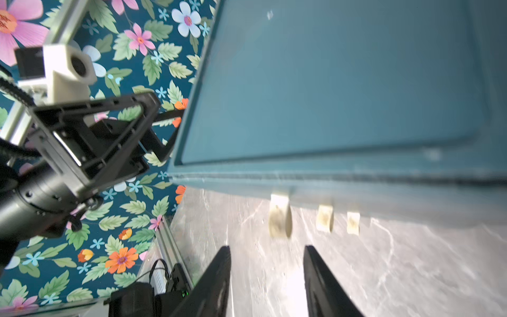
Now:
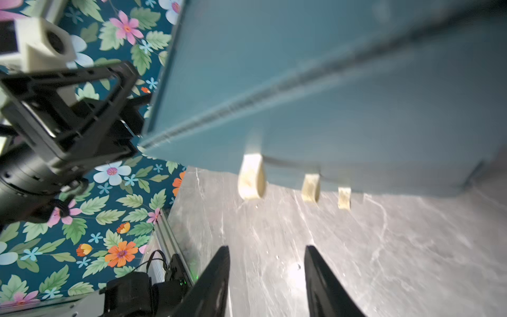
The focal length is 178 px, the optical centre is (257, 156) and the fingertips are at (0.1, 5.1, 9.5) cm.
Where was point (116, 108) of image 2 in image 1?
[138, 135]
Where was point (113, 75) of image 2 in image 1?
[136, 104]
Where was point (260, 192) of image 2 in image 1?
[288, 233]
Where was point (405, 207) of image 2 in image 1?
[412, 234]
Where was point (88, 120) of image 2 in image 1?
[112, 148]
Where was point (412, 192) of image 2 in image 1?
[421, 221]
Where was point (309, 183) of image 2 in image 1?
[323, 213]
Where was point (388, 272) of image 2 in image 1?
[395, 298]
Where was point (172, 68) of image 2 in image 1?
[200, 104]
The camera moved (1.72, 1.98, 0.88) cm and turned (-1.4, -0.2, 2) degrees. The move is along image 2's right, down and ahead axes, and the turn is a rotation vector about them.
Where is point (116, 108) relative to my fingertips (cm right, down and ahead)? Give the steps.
In image 1: (138, 135)
Lens distortion: small
With the camera's turn undone = (138, 135) rotated by (1.4, 0.2, -2) degrees = (138, 135)
Parallax in y = 135 - 108 = 27 px
Pixels from centre = 135 - 156 = -21 px
Depth = (focal length × move down - pixels from centre × move ahead) / parallax = (178 × 1.98 - (-21) × 0.88) / 27 = (352.44 - (-18.48)) / 27 = 370.92 / 27 = 13.7 cm
Right of the camera ≈ -10.9 cm
Down from the camera ≈ -3.4 cm
Offset = (right, down, depth) - fingertips = (-10.9, -3.4, 13.7) - (0.1, 5.1, 9.5) = (-11.0, -8.5, 4.2) cm
Would closing now pinch that exact spot? no
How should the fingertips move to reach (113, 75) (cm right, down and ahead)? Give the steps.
In image 1: (136, 104)
Lens distortion: small
With the camera's turn undone = (136, 104) rotated by (1.4, 0.2, -2) degrees = (134, 104)
Parallax in y = 104 - 75 = 29 px
Pixels from centre = 104 - 156 = -52 px
Depth = (focal length × move down - pixels from centre × move ahead) / parallax = (178 × 1.98 - (-52) × 0.88) / 29 = (352.44 - (-45.76)) / 29 = 398.2 / 29 = 13.7 cm
Right of the camera ≈ -11.1 cm
Down from the camera ≈ -5.8 cm
Offset = (right, down, depth) - fingertips = (-11.1, -5.8, 13.7) - (0.1, 5.1, 9.5) = (-11.2, -10.9, 4.2) cm
Would closing now pinch that exact spot? no
